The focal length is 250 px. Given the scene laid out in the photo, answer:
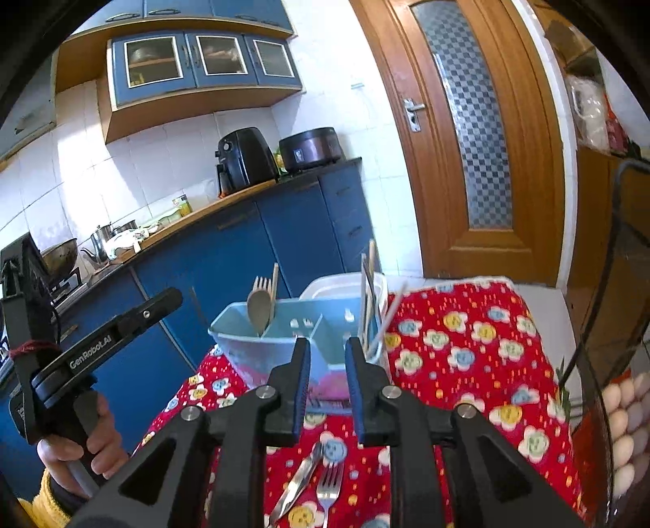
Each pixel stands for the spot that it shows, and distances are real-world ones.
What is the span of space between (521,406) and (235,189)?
114.6 cm

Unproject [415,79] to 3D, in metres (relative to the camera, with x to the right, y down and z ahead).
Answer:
(0.433, -0.984, 0.850)

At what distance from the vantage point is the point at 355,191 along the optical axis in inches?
51.64

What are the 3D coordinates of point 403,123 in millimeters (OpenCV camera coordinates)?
(390, -799, 1023)

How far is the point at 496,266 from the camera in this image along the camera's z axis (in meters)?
1.147

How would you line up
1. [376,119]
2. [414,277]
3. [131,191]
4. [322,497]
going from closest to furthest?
[322,497] < [131,191] < [376,119] < [414,277]

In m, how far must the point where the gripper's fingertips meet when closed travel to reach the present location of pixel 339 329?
0.144

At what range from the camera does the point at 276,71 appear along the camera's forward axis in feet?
3.247

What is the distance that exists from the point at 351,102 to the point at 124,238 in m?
1.270

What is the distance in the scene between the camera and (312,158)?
112.4cm

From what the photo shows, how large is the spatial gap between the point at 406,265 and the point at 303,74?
1378 mm

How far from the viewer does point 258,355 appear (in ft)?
0.789

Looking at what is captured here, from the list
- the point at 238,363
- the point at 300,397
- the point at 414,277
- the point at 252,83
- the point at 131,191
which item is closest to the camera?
the point at 300,397

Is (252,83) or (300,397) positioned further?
(252,83)

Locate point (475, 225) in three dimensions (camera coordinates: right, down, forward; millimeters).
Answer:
(788, -299, 1121)

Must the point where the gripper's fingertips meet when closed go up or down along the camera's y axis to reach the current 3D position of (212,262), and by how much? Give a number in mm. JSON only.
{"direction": "up", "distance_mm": 94}

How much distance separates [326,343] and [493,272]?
131.7 cm

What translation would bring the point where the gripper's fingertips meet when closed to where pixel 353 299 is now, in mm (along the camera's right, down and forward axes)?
(26, -20, 120)

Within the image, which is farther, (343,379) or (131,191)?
(131,191)

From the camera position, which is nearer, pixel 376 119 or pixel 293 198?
pixel 293 198

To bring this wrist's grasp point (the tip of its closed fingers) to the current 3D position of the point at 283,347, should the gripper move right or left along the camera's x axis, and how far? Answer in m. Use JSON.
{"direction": "left", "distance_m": 0.039}

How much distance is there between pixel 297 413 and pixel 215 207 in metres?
0.716

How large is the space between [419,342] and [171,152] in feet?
4.205

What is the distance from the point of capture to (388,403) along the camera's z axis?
0.071m

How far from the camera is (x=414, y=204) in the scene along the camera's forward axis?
4.071 feet

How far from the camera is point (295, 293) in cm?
99.5

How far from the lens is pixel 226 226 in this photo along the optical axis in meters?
0.716
